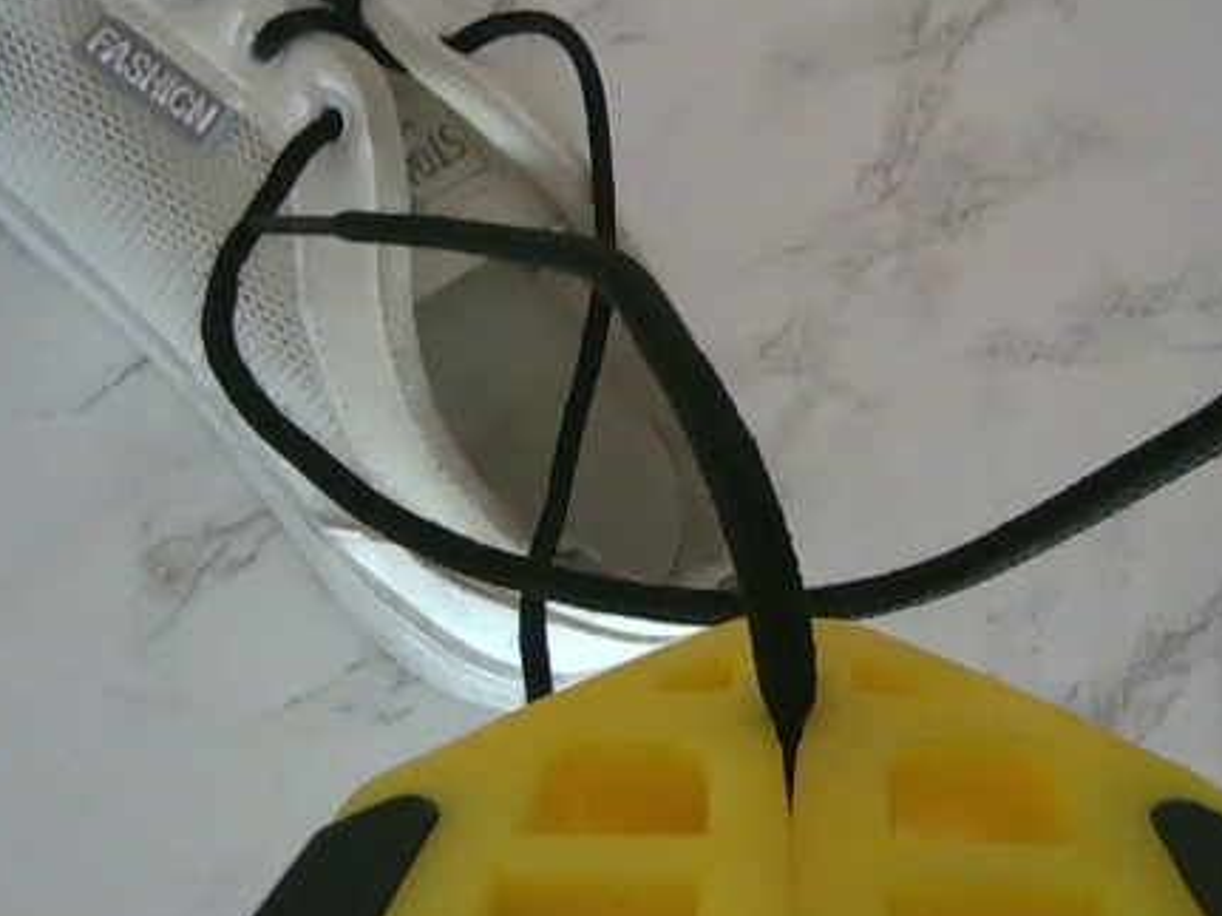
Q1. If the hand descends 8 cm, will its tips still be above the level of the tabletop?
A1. Yes

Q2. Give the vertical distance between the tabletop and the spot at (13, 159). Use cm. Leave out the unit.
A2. 3.4

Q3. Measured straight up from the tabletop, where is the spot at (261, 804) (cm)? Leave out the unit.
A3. 0.0

